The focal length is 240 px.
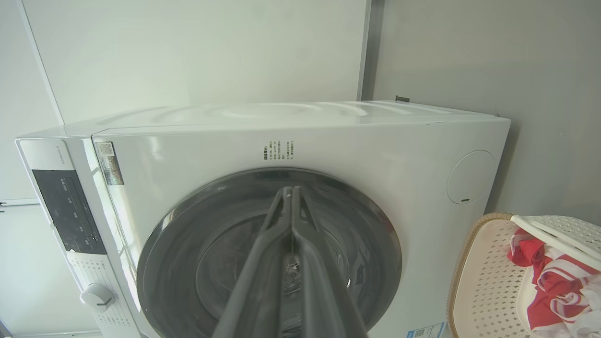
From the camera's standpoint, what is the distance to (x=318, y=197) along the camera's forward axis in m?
0.40

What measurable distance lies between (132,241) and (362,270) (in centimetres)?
43.8

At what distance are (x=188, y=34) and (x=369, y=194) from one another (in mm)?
873

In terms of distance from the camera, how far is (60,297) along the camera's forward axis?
41.47 inches

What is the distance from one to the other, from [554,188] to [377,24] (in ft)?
2.93

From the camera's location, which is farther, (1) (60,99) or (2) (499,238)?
(1) (60,99)

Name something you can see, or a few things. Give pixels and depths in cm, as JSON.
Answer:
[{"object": "basket", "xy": [480, 280], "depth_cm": 41.7}]

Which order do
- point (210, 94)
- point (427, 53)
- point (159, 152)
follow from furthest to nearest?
1. point (210, 94)
2. point (427, 53)
3. point (159, 152)

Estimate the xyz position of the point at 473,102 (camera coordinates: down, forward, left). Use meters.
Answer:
(-0.155, 0.555, -0.404)

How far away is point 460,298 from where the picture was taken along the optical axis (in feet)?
1.41

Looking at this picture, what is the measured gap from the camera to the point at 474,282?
0.42 m

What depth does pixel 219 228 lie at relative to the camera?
41.2 cm

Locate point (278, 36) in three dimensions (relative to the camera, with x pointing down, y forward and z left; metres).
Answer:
(-0.499, 0.930, 0.082)

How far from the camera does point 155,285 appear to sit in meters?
0.41

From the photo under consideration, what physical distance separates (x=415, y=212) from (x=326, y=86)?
0.73 meters

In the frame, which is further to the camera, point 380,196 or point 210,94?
point 210,94

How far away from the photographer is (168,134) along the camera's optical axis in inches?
14.22

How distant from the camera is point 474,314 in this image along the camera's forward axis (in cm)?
43.0
